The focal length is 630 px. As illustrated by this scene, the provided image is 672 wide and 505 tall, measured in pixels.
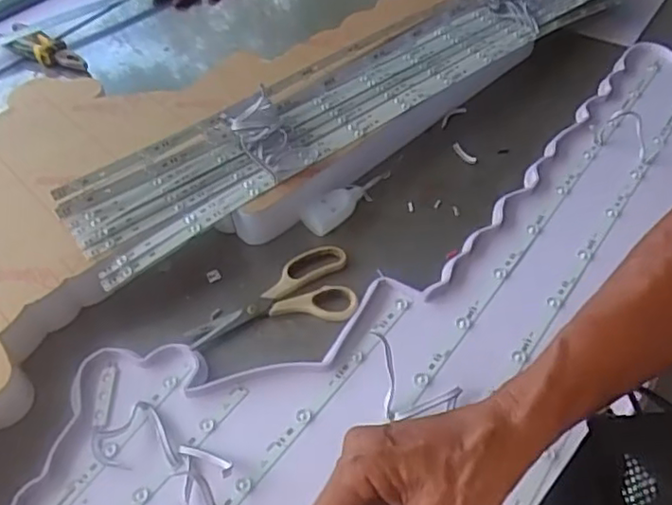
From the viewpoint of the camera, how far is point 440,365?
0.610 m

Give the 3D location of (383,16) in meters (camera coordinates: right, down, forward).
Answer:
(0.072, -0.356, 0.935)

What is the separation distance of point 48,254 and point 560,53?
0.775 m

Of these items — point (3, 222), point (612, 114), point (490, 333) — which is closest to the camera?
point (490, 333)

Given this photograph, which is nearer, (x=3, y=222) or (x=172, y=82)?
(x=3, y=222)

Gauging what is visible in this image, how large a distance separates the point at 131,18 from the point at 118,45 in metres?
0.142

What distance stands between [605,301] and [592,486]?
0.344 feet

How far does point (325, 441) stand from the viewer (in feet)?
1.865

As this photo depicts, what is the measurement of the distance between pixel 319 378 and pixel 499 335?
182 millimetres

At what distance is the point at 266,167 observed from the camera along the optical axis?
0.722 metres

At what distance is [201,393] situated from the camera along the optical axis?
0.597 metres

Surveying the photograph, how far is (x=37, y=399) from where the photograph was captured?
61.7 cm

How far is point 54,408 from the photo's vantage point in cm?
61.1

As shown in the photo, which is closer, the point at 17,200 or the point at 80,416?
the point at 80,416

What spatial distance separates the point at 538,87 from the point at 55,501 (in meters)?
0.800

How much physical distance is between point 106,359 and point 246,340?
0.452ft

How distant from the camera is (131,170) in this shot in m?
0.716

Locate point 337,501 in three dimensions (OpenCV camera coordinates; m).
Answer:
(0.001, 0.122, 0.317)

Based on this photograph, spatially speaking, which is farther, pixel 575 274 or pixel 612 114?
pixel 612 114

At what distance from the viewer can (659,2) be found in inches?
41.99

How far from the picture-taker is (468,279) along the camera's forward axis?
2.224 ft

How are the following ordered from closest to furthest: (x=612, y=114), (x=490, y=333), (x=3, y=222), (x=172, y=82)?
(x=490, y=333) → (x=3, y=222) → (x=612, y=114) → (x=172, y=82)

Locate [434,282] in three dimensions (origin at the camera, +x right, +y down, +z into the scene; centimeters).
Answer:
(10.7, 3.2, 68.9)
